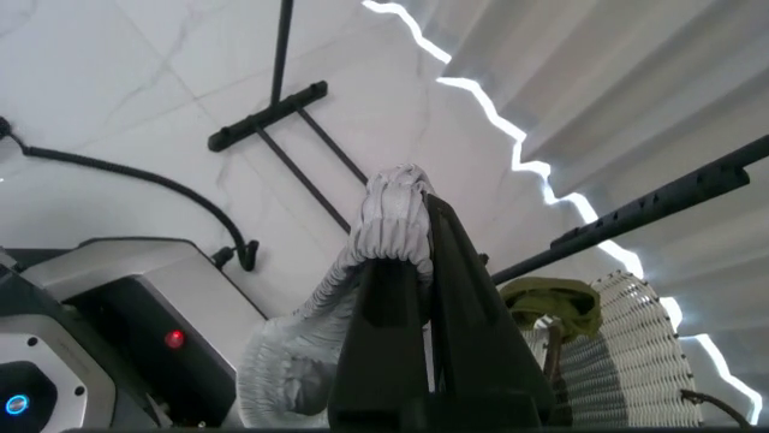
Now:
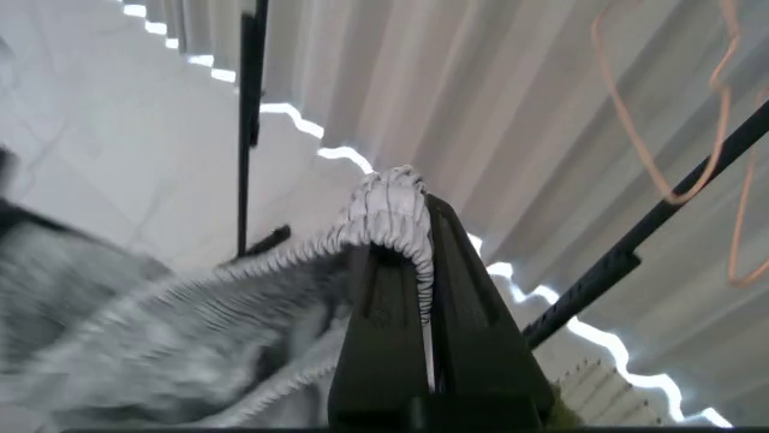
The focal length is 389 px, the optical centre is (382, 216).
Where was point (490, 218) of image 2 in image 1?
[544, 111]
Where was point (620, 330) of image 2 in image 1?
[643, 250]
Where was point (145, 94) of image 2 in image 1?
out of view
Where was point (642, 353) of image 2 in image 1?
[657, 275]
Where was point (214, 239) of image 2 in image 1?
[246, 84]
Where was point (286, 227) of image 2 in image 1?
[323, 84]
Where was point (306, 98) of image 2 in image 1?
out of view
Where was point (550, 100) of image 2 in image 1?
out of view
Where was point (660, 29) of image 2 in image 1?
out of view
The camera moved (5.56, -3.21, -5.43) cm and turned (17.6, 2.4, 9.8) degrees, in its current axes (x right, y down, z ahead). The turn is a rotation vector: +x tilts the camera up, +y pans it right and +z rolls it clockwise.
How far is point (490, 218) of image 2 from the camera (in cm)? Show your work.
In image 1: (544, 111)
Lens distortion: small
Without the rotation = (544, 111) rotated by (-17.6, -2.4, -9.8) degrees = (510, 210)
Disparity in x = 510 - 490 = 20 px
Pixels from centre = 510 - 382 = 128 px
Depth = (focal length × move right - pixels from centre × move ahead) / disparity = (389 × 5.56 - 128 × (-5.43)) / 20 = (2162.84 - (-695.04)) / 20 = 2857.88 / 20 = 142.9 cm
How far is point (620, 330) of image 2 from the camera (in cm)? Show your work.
In image 1: (643, 250)
Lens distortion: small
Without the rotation = (643, 250) rotated by (-17.6, -2.4, -9.8) degrees = (647, 327)
Disparity in x = 647 - 620 = 27 px
Pixels from centre = 647 - 382 = 265 px
Depth = (focal length × move right - pixels from centre × move ahead) / disparity = (389 × 5.56 - 265 × (-5.43)) / 27 = (2162.84 - (-1438.95)) / 27 = 3601.79 / 27 = 133.4 cm
